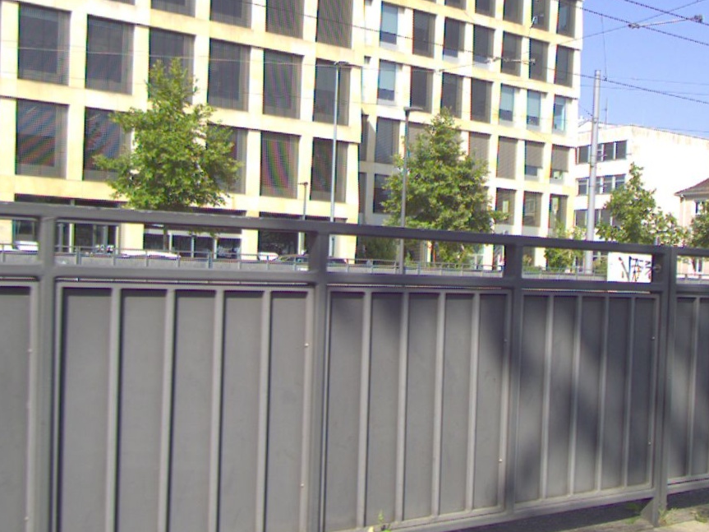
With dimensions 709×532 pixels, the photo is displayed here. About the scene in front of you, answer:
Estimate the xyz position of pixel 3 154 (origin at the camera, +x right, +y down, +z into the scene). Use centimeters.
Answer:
(-1410, -430, 3235)

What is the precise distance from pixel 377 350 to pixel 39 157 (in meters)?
34.1

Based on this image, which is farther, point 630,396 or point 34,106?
point 34,106

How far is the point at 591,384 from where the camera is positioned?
274 centimetres

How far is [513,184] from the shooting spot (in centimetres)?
6184

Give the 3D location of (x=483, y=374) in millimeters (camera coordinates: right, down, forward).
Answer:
(397, 322, 2491)

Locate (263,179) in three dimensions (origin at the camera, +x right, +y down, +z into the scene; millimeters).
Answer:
(-4408, -3953, 38915)

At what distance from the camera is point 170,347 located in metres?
1.93

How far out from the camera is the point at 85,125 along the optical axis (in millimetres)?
34375

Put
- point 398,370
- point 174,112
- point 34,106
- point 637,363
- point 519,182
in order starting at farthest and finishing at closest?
point 519,182
point 34,106
point 174,112
point 637,363
point 398,370

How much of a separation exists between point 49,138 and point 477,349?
112 feet

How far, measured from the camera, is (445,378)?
7.93 ft

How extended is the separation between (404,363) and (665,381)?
3.81ft

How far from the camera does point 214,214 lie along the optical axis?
124 feet

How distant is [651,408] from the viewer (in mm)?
2823

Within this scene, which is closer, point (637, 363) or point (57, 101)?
point (637, 363)

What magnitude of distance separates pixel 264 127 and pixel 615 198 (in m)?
18.4

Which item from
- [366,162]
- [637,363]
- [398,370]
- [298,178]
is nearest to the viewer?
[398,370]

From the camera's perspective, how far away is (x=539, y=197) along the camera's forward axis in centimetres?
6342

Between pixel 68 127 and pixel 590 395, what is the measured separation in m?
34.0

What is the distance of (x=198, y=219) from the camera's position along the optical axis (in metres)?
30.3

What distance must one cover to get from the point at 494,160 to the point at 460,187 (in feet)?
88.5
